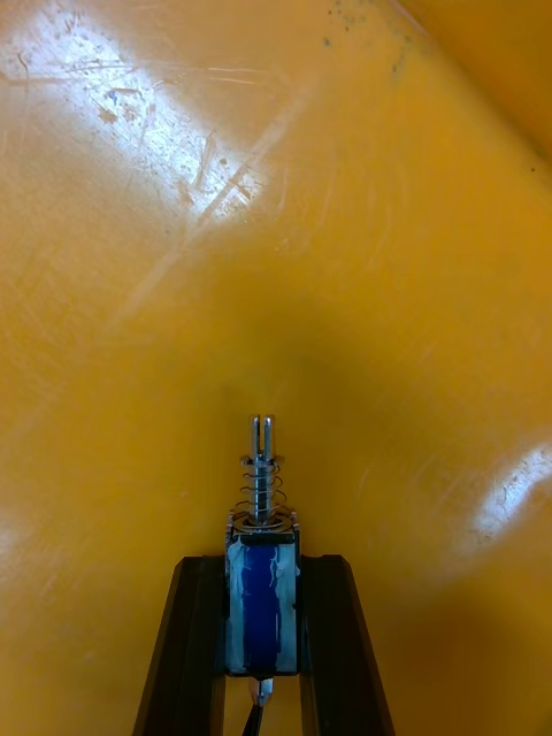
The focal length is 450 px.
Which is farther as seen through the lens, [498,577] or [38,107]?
[498,577]

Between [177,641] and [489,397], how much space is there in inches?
3.26

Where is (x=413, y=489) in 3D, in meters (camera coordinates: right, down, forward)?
(0.035, 0.031, 0.106)

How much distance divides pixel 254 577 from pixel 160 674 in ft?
0.081

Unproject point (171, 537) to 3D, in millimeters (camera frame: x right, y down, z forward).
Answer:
(-21, 41, 103)

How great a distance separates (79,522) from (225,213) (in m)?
0.076

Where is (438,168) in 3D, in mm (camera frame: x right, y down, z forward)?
(38, -41, 98)

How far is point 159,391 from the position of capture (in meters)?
0.099

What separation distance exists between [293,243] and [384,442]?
5.0 cm

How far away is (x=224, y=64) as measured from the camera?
9.2cm

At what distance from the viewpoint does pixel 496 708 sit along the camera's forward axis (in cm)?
11.5

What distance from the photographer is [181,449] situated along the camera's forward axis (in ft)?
0.330

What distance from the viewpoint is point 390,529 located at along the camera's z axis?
0.351ft

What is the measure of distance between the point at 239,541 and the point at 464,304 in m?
0.071

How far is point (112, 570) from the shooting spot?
10.3 centimetres

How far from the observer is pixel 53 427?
98 mm

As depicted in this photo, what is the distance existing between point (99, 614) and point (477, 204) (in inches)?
5.00

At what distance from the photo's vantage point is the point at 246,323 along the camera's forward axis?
9.9 centimetres

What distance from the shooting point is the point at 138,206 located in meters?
0.094
